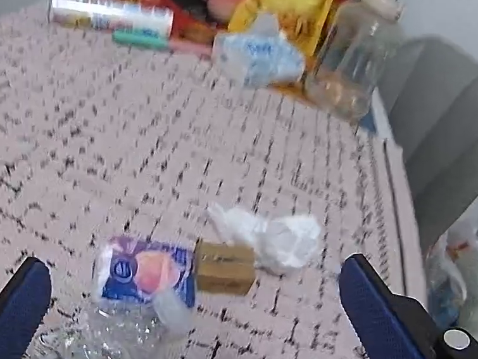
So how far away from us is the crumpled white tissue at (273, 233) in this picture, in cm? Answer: 29cm from the camera.
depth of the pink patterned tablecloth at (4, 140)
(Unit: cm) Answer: 36cm or so.
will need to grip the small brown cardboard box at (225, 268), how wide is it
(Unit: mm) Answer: The small brown cardboard box at (225, 268): about 49mm.
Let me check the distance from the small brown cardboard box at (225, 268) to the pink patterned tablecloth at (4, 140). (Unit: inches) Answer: Estimated: 10in.
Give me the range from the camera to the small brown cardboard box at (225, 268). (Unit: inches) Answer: Around 11in.
